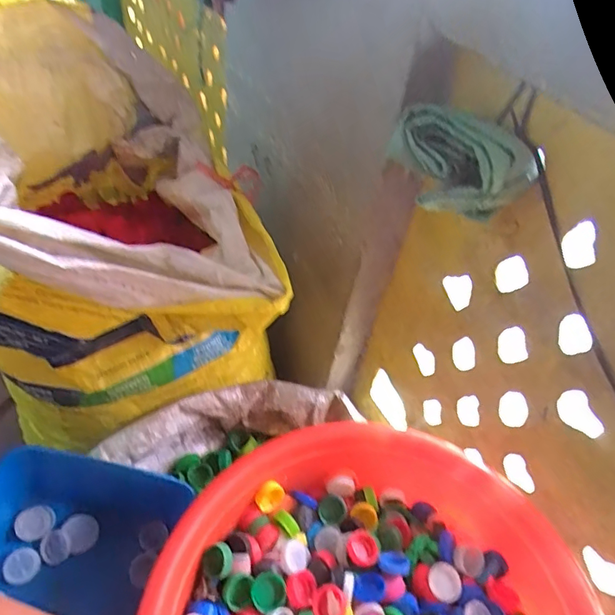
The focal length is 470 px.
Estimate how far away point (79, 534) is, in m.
0.511
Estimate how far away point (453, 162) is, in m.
0.385
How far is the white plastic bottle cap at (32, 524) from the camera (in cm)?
50.0
